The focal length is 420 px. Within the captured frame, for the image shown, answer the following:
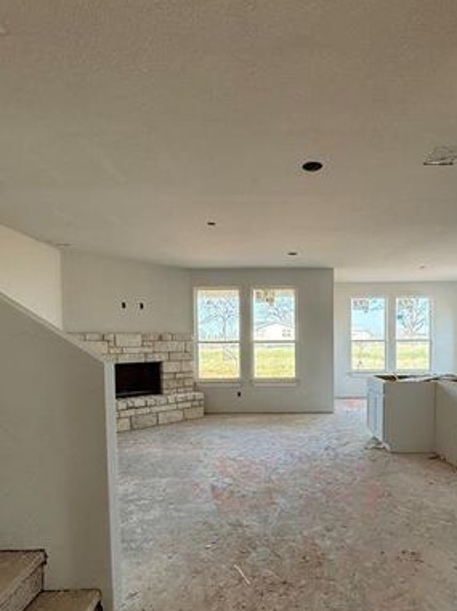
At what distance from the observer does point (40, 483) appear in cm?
185

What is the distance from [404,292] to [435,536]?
24.9ft

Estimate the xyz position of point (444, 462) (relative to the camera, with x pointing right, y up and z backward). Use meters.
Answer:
(2.27, -1.65, -4.00)

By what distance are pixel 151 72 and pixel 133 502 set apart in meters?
2.93

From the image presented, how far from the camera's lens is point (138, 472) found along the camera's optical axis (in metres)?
4.19

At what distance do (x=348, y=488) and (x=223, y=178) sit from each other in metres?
2.79

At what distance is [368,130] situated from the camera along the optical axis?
8.83 ft

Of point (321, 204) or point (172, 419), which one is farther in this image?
point (172, 419)

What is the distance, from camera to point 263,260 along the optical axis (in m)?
6.94

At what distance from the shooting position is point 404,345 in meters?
9.16

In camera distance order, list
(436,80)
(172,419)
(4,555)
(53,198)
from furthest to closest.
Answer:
1. (172,419)
2. (53,198)
3. (436,80)
4. (4,555)

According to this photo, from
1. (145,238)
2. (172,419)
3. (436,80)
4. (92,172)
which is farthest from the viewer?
(172,419)

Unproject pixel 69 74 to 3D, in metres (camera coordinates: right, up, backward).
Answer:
(-0.75, 1.09, -2.31)

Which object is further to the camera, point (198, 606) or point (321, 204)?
point (321, 204)

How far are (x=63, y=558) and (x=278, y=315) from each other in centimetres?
623

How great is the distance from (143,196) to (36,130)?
124 centimetres

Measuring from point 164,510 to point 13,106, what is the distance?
109 inches

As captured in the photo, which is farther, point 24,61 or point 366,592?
point 24,61

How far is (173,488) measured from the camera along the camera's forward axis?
3.62 m

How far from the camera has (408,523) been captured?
2.61 metres

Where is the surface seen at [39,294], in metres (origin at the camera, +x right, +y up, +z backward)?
(-2.51, 0.09, -6.01)

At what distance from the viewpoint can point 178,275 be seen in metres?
7.76

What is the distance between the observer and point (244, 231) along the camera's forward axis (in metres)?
5.19
